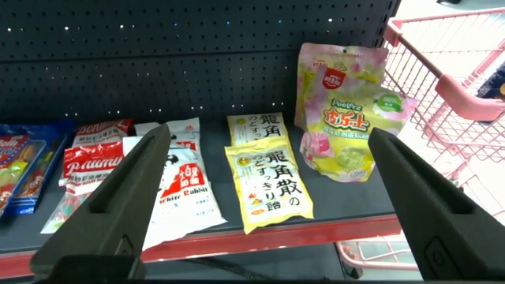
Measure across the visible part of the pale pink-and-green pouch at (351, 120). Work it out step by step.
True size: about 18.8 cm
Edges: (330, 177), (366, 81)
Apparent size = sqrt((366 - 330)^2 + (177 - 81)^2) = 103 px
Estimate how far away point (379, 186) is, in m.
0.502
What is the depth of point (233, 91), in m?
0.575
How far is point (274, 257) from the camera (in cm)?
79.0
